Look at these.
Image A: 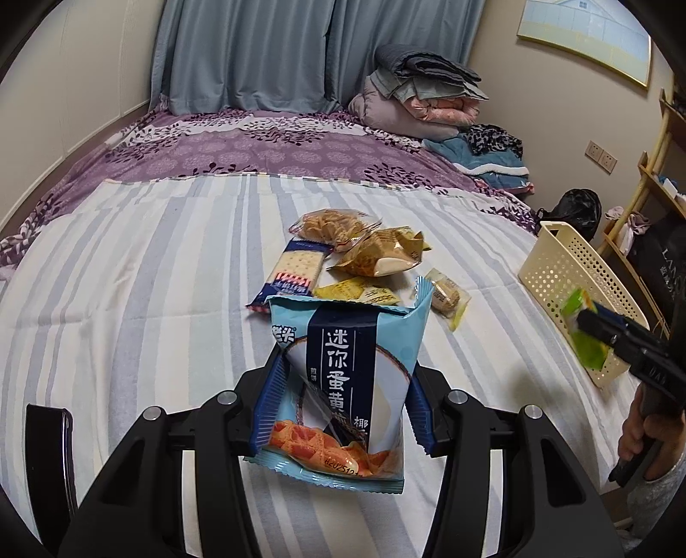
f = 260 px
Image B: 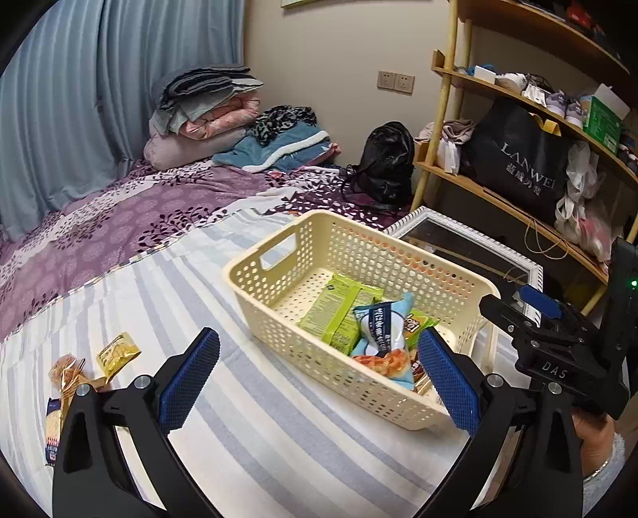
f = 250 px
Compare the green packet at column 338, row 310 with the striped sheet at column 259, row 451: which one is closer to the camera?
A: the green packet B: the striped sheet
B
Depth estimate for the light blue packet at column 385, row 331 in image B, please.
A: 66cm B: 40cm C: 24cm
C
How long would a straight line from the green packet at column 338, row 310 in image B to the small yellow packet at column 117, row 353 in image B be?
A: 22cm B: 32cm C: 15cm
B
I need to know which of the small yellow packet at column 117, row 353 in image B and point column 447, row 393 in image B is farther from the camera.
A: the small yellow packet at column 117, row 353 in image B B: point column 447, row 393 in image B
A
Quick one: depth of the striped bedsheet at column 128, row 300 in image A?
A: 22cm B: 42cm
A
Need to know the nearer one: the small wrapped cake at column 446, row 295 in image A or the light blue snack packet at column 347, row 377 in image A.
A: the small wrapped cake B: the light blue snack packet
B
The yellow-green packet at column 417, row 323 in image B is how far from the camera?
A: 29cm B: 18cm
A
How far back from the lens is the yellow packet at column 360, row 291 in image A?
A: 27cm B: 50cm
A
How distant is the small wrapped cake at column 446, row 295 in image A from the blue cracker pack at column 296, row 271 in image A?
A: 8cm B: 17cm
B
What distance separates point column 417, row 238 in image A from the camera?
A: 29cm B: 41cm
A
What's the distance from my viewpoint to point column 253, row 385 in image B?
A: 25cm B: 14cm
A
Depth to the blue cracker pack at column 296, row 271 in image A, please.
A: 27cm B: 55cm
A
